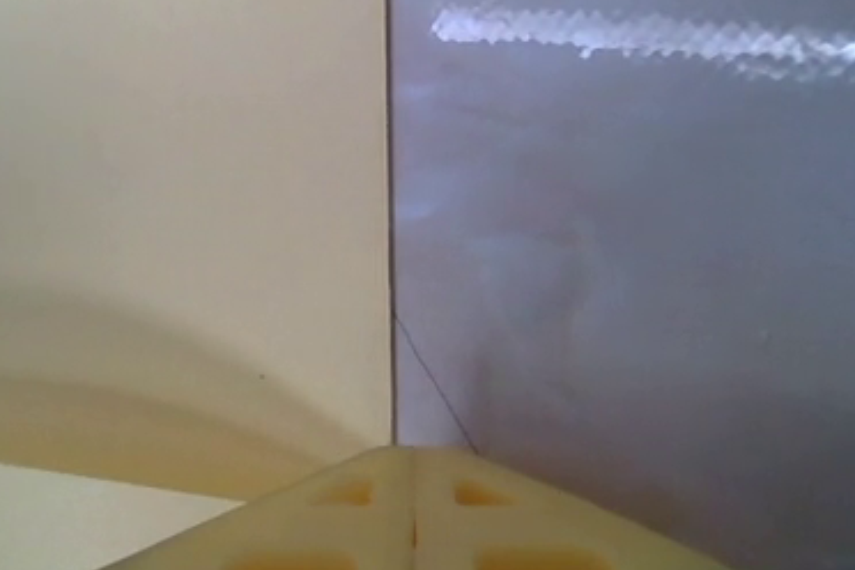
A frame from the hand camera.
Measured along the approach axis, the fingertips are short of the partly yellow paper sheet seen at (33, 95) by 53 mm.
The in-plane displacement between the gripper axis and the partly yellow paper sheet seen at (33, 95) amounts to 56 mm to the left and 23 mm up.
